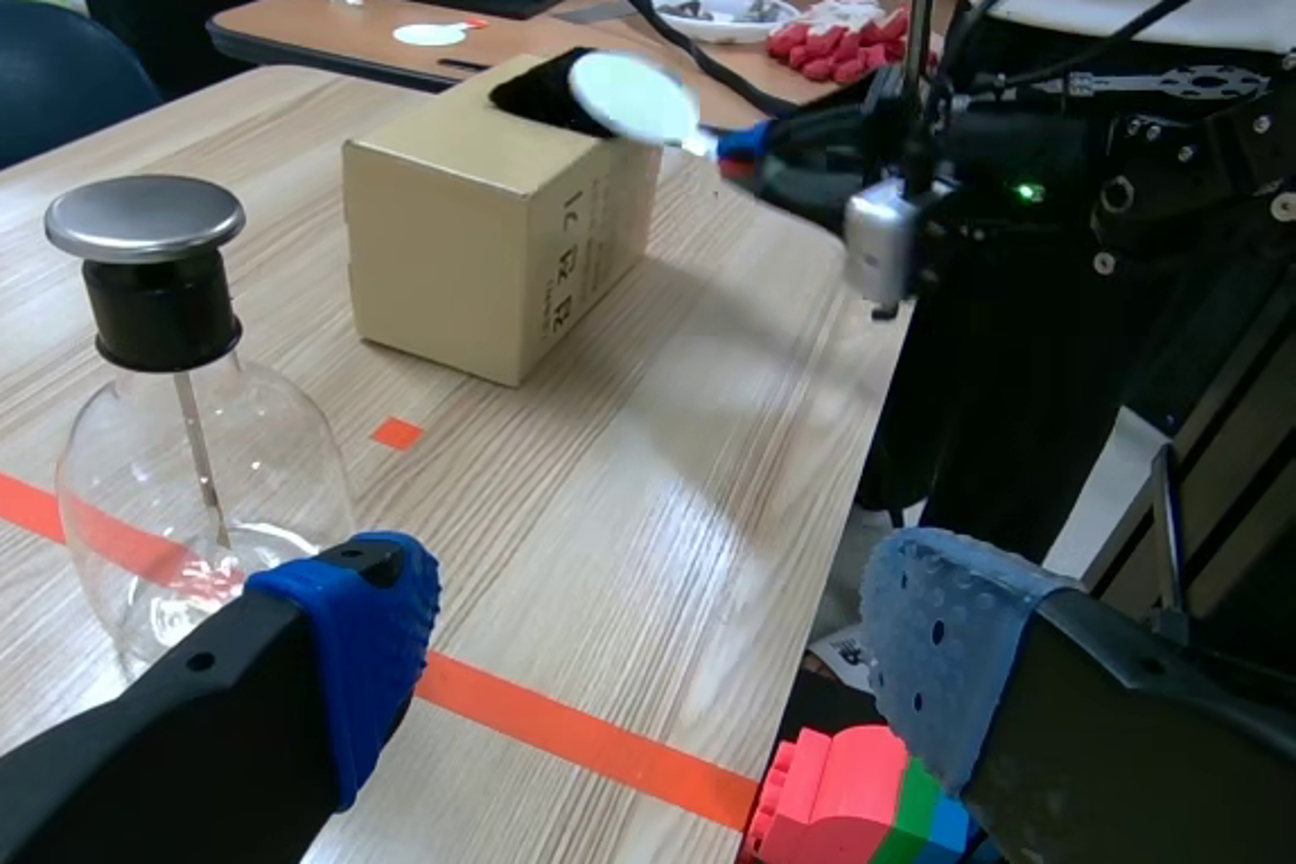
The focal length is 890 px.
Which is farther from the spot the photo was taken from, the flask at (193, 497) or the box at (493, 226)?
The box
